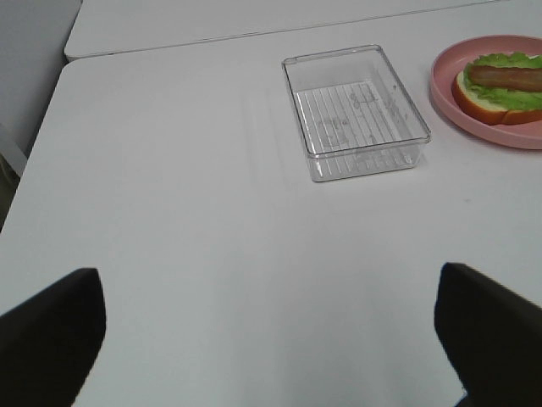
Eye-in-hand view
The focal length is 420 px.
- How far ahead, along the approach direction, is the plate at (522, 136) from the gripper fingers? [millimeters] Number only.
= 346
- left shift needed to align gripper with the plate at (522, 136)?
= no
